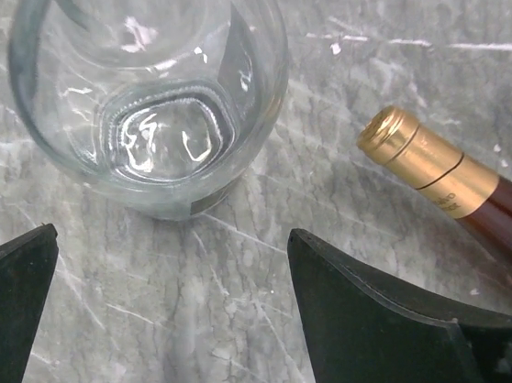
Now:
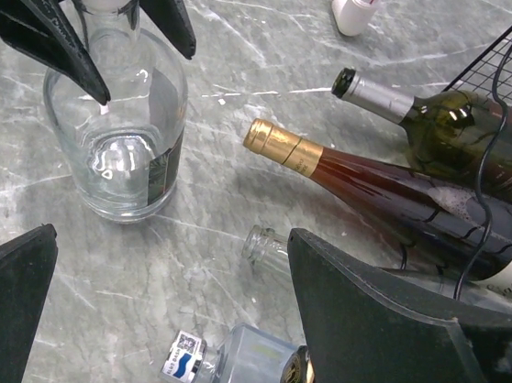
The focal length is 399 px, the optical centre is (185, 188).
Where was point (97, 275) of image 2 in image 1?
[112, 283]
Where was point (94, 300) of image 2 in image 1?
[104, 316]
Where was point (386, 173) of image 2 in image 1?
out of view
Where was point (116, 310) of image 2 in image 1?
[129, 334]
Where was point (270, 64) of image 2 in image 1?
out of view
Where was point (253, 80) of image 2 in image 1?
[395, 17]
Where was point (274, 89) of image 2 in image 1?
[426, 37]
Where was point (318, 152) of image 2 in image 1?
[488, 188]
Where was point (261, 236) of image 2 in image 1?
hidden
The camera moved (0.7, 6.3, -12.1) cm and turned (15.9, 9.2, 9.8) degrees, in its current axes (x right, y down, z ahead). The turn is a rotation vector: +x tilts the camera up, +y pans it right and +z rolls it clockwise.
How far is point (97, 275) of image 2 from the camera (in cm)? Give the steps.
In image 1: (112, 283)
Lens distortion: small
Without the rotation = (112, 283) rotated by (-15.9, -9.2, -9.8) degrees = (61, 439)
Shift in y = 439 - 275 = 164 px
Pixels from centre = 439 - 188 = 251 px
Depth = (focal length * move down - pixels from centre * move ahead) / shift = (399 * 6.3 - 251 * (-12.1)) / 164 = (2513.7 - (-3037.1)) / 164 = 5550.8 / 164 = 33.8 cm
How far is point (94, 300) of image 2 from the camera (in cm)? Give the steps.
In image 1: (104, 316)
Lens distortion: small
Without the rotation = (104, 316) rotated by (-15.9, -9.2, -9.8) degrees = (55, 485)
Shift in y = 485 - 300 = 185 px
Pixels from centre = 485 - 188 = 297 px
Depth = (focal length * move down - pixels from centre * move ahead) / shift = (399 * 6.3 - 297 * (-12.1)) / 185 = (2513.7 - (-3593.7)) / 185 = 6107.4 / 185 = 33.0 cm
